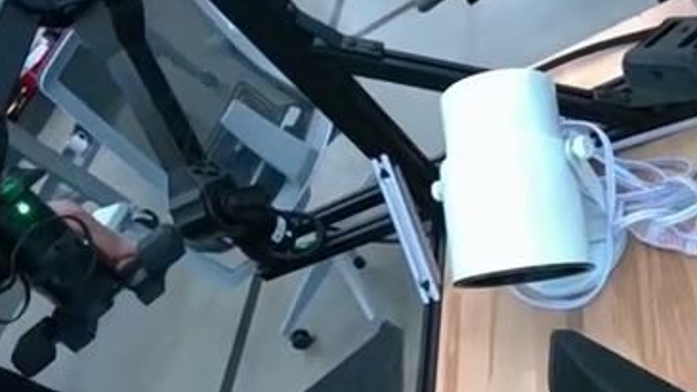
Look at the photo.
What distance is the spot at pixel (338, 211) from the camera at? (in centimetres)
77.9
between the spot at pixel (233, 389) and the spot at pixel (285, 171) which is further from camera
spot at pixel (233, 389)
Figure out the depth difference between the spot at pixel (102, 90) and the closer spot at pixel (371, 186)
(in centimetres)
65.8
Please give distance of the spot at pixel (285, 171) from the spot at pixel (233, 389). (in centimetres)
95.1
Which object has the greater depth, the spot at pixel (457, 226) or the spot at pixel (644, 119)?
spot at pixel (644, 119)
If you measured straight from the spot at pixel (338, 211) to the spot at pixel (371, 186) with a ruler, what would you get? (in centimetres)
5.7
